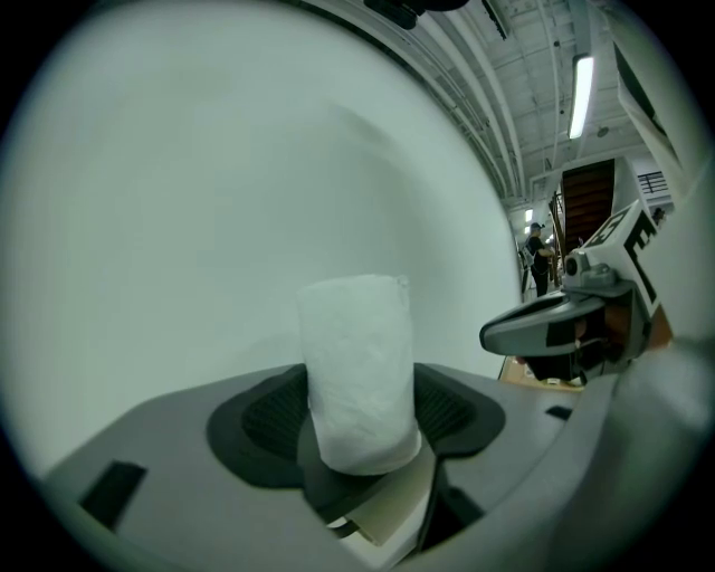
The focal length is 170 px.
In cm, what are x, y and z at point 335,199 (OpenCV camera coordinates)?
(-2.4, -9.2, 16.9)

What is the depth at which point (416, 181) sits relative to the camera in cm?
28.6

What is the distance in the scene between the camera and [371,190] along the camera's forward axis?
205mm

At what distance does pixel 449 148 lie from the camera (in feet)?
1.774

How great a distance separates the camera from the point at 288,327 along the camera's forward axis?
12.8 cm

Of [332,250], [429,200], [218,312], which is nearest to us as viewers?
[218,312]

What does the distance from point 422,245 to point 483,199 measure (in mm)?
840

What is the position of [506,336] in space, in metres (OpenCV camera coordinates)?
(0.125, 0.044, 0.111)

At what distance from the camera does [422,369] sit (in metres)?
0.080

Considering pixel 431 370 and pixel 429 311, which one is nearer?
pixel 431 370

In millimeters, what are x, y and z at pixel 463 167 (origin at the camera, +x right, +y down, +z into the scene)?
(483, -543, 609)

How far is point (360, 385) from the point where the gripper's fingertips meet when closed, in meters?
0.049

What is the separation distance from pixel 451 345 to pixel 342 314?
12.42 inches

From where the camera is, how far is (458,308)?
328 millimetres

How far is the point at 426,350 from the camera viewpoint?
0.239 metres

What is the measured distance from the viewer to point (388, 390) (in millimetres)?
68

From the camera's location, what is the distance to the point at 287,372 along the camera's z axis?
0.076m

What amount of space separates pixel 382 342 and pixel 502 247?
1178mm

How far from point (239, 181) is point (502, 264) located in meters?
1.070

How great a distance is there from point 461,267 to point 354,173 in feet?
1.055

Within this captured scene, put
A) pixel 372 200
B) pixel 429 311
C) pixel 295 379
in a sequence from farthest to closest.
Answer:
pixel 429 311
pixel 372 200
pixel 295 379

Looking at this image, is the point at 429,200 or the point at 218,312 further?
the point at 429,200

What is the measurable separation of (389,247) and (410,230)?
0.064m

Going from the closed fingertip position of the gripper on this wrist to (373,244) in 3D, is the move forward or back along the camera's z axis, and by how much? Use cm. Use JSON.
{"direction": "forward", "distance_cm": 8.5}

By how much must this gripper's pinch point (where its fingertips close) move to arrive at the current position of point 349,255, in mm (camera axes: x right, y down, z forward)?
(-17, -84, 62)

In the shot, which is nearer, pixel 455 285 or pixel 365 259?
pixel 365 259

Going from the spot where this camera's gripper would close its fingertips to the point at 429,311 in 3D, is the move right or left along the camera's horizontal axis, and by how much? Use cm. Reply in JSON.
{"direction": "right", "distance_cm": 10.5}
